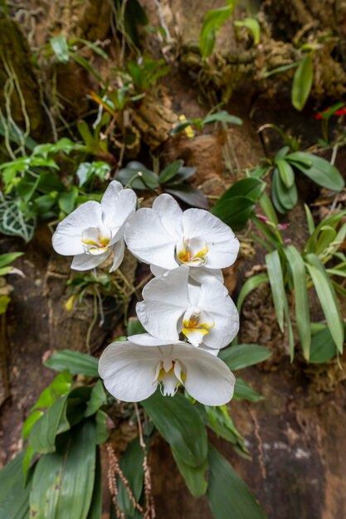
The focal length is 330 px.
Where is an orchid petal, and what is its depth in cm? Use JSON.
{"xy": [218, 313], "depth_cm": 23.9}
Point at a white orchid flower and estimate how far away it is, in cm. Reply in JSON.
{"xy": [163, 370], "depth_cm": 25.0}
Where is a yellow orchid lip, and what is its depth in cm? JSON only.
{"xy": [197, 325], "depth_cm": 24.1}
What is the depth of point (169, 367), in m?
0.244
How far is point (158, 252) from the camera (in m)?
0.258
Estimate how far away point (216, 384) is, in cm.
24.2
